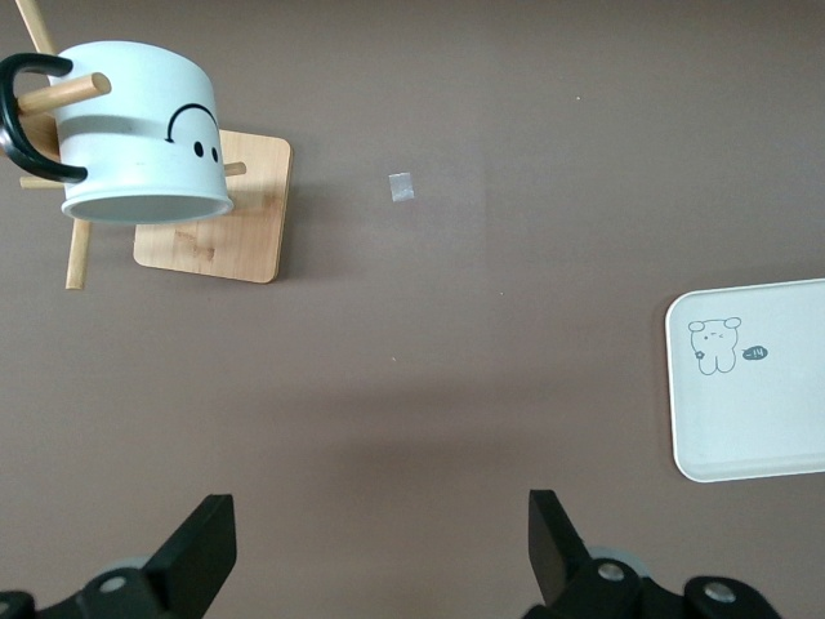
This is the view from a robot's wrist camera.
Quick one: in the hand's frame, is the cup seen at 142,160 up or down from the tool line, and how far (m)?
Up 0.137 m.
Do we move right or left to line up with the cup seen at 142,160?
Left.
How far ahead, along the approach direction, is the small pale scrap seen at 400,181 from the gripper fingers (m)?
0.405 m.
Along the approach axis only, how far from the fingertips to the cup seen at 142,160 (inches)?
4.7 in.
